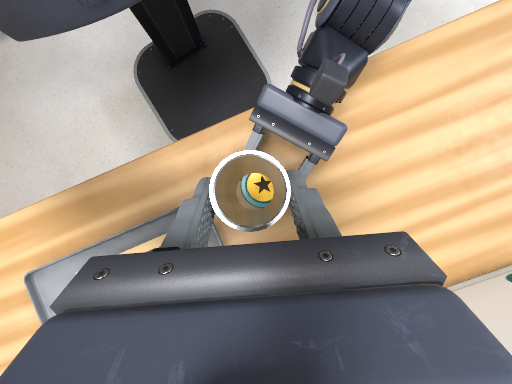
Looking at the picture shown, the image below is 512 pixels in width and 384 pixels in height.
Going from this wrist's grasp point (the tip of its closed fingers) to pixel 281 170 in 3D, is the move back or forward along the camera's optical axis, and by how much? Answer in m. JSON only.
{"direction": "back", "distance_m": 0.024}

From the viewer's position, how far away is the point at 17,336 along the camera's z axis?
36.6cm

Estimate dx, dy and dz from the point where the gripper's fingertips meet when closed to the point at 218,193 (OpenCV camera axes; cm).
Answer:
(-2.2, 0.6, -1.1)

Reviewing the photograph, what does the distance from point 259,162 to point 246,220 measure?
0.044 m

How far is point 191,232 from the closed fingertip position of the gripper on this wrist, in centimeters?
6.8

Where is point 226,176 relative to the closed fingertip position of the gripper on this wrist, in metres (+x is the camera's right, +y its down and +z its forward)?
(-0.019, -0.007, 0.006)

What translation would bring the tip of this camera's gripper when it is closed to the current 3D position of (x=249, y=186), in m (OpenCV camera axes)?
(-0.006, -0.004, 0.180)

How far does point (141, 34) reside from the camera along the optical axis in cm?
115.5

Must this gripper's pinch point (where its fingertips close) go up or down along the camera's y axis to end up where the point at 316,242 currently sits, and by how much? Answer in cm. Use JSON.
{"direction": "down", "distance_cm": 2.2}

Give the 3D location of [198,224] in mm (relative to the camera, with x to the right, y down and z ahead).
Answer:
(-29, 16, 112)

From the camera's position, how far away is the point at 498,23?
0.350 meters

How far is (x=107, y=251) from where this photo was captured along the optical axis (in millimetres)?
359

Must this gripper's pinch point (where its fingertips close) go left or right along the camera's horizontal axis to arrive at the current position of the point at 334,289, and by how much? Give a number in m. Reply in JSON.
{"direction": "right", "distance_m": 0.025}

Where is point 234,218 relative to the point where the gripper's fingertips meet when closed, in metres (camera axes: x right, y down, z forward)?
(-0.011, 0.023, -0.009)

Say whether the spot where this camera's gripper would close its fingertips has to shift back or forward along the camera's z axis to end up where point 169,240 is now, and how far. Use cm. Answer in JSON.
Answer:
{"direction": "back", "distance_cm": 6.2}

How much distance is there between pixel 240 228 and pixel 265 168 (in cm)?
6.7

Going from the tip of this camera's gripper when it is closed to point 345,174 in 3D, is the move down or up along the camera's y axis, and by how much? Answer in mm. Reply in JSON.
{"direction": "up", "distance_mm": 23}

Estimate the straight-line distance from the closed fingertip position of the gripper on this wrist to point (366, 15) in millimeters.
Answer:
203

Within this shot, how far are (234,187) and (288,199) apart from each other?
114 millimetres

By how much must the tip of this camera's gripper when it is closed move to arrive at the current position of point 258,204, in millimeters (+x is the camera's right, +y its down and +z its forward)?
(7, 23, 168)
